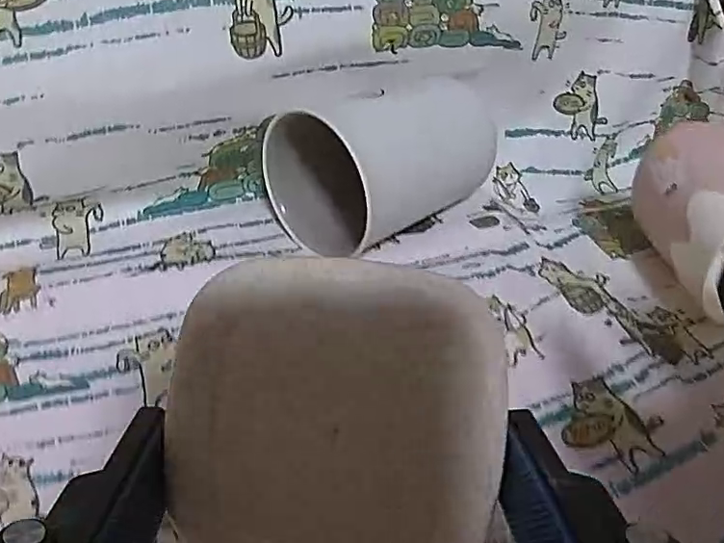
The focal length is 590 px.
[request] To centre the pink-and-cream cup at (709, 206) by trimming the frame, which side should I trim, right or left?
[reply] left
[request] On which side should I place a label so it stays clear of the pink-and-cream cup at (709, 206), left or right?
[reply] left
